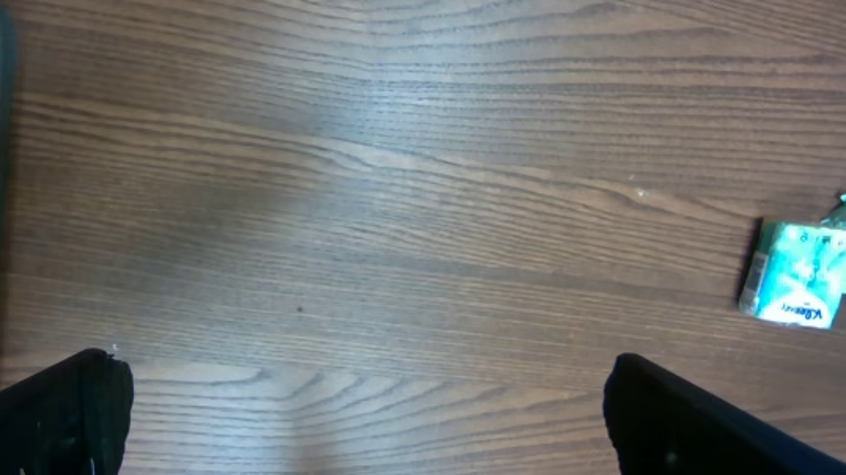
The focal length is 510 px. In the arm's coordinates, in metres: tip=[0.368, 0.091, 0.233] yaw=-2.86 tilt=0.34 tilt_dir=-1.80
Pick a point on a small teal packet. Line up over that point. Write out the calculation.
Small teal packet: pixel (793, 288)
Spot straight below the gripper: (298, 184)
Gap right in the image ≈ 0.360 m
Gap up in the image ≈ -0.077 m
Image right, in the arm's axes = (cos(yaw), sin(yaw)) = (cos(-2.86), sin(-2.86)) = (-0.961, -0.278)
Image up, in the arm's axes = (-sin(yaw), cos(yaw)) = (0.278, -0.961)
Move = gap right × image right + gap up × image up = 0.360 × (-0.961, -0.278) + (-0.077) × (0.278, -0.961) = (-0.367, -0.026) m
Goal = tip + move = (0.368, 0.091) + (-0.367, -0.026) = (0.001, 0.065) m
Distance to move = √((-0.367)² + (-0.026)²) = 0.368 m
Already lined up (within 0.02 m)? 0.368 ≥ 0.02, so no
